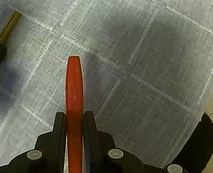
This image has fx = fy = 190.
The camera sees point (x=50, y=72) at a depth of 6.3 inches.
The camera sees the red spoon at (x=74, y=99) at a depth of 4.7 inches.
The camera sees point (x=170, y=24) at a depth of 6.1 inches.
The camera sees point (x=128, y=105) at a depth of 6.1 inches.
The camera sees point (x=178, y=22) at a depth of 6.1 inches.
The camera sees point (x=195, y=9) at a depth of 6.1 inches.
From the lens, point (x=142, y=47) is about 6.2 inches away.
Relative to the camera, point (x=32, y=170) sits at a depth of 2.8 inches.
